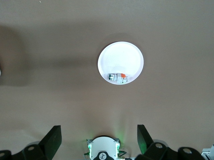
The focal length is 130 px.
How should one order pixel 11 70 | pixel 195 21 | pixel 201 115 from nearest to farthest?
pixel 195 21
pixel 11 70
pixel 201 115

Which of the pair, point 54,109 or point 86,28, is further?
point 54,109

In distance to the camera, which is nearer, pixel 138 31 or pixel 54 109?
pixel 138 31

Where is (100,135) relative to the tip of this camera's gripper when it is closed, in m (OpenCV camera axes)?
(-0.033, 0.258, 0.578)

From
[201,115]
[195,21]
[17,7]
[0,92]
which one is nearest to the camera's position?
[17,7]

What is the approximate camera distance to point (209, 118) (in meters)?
0.696

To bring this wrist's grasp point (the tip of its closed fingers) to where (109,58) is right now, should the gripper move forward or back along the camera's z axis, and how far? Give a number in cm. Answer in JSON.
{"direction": "forward", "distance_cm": 36.1}

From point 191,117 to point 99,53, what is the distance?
60.0cm

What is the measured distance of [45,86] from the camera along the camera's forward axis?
583 millimetres

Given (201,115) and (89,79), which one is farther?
(201,115)

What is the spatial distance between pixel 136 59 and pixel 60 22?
0.323 meters

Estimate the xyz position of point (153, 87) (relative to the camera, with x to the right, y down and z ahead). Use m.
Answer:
(0.209, 0.031, 0.596)

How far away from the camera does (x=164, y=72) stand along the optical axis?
56.3 cm

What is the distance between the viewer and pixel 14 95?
0.603 m

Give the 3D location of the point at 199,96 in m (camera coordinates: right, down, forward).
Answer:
(0.449, 0.076, 0.624)

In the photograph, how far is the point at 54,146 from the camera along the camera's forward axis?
0.131m

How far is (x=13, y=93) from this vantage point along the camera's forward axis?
0.598 m

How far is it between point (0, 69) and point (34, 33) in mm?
229

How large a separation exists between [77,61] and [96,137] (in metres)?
0.475

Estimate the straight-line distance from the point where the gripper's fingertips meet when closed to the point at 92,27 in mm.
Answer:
403

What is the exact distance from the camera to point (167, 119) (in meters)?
0.692

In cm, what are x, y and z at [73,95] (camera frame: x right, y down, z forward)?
(-16.3, 6.9, 60.8)

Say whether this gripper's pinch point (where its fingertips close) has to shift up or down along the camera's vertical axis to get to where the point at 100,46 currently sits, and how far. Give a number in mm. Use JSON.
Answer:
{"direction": "up", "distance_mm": 193}

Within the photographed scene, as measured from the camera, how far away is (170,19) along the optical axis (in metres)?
0.462

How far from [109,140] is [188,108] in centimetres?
45.5

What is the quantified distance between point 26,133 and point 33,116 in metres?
0.149

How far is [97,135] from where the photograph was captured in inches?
29.20
